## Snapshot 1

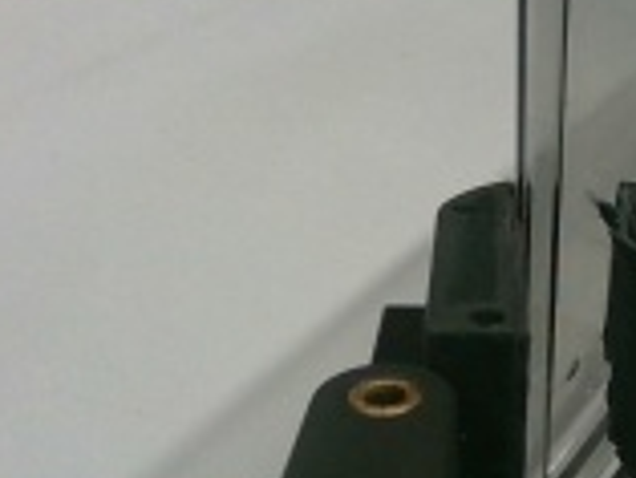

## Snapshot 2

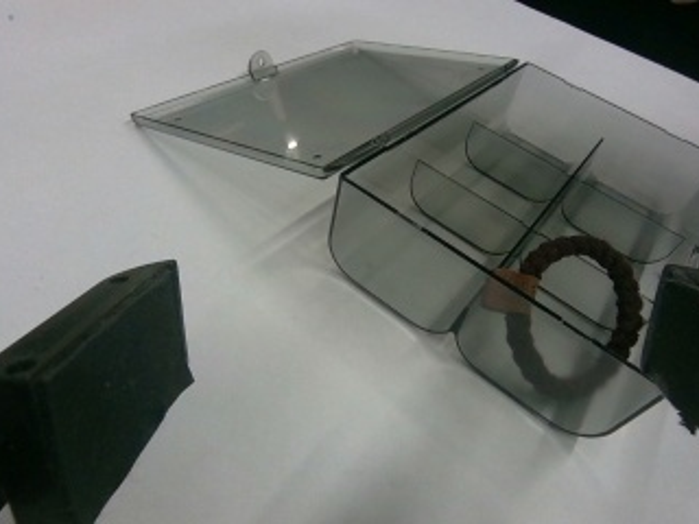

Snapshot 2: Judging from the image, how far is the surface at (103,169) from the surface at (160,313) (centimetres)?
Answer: 16.0
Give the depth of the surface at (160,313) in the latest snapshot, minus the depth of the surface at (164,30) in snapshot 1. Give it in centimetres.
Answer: -26.1
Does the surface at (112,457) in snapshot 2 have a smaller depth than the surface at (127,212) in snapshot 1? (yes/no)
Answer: Yes
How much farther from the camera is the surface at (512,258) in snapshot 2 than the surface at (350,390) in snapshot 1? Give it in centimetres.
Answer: 13.9
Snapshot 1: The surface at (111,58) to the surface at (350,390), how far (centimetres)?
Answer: 27.4
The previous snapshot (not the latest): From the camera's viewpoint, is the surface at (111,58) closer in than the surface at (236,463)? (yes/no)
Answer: No
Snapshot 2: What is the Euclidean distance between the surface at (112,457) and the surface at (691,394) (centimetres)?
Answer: 8.7
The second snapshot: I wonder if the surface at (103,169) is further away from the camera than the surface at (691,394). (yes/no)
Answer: Yes
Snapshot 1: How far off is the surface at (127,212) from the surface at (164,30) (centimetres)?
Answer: 10.7
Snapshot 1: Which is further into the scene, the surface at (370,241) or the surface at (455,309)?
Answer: surface at (370,241)
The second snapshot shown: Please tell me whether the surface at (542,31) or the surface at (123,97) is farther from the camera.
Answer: surface at (542,31)
